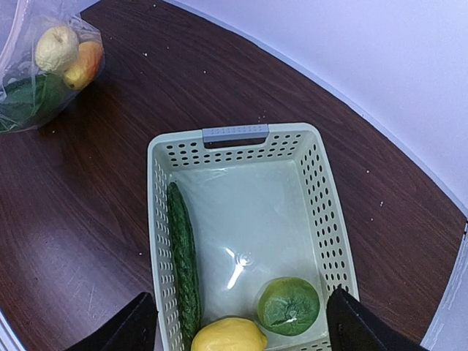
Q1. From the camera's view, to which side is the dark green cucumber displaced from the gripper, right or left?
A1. left

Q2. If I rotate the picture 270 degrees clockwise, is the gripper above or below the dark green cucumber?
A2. above

